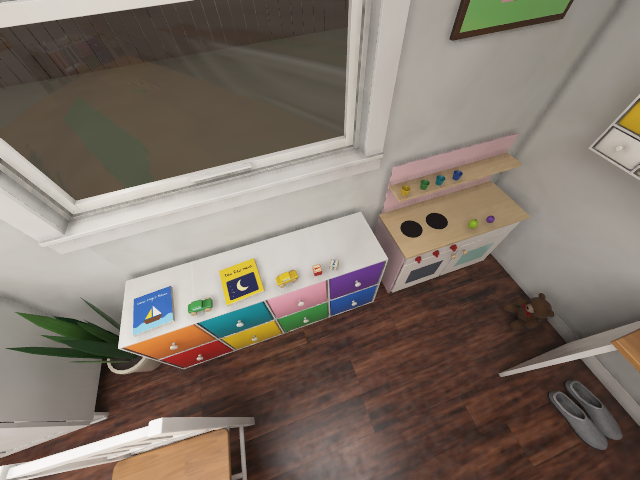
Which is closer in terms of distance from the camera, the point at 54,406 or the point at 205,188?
the point at 205,188

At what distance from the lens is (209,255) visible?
1306 mm

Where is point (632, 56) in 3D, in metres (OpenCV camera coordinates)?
(1.179, -0.693, 0.954)

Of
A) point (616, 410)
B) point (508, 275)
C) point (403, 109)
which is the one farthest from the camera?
point (508, 275)

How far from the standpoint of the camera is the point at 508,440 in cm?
127.0

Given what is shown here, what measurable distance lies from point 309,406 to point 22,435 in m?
1.272

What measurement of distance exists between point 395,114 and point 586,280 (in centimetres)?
134.5

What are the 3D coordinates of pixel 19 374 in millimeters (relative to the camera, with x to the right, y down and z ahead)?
(-1246, 558, 1048)

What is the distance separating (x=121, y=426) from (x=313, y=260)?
4.598ft

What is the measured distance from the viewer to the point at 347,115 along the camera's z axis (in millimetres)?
1019

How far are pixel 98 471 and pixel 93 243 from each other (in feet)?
3.948

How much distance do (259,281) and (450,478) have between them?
4.271 feet

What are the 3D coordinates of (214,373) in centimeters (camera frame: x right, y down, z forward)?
(-62.8, 79.4, 150.4)

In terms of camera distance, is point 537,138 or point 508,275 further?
point 508,275

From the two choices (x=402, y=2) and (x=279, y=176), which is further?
(x=279, y=176)

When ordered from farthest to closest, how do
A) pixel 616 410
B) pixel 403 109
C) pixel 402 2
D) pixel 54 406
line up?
1. pixel 616 410
2. pixel 54 406
3. pixel 403 109
4. pixel 402 2

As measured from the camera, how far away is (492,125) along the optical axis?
1.241m

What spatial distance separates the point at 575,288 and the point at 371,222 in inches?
45.71

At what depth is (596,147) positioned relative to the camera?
0.974 meters

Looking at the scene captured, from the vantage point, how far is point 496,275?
70.17 inches

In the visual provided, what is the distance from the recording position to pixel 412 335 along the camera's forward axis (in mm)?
1577

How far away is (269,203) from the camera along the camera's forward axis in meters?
1.160

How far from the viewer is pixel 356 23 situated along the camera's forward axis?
2.573 ft
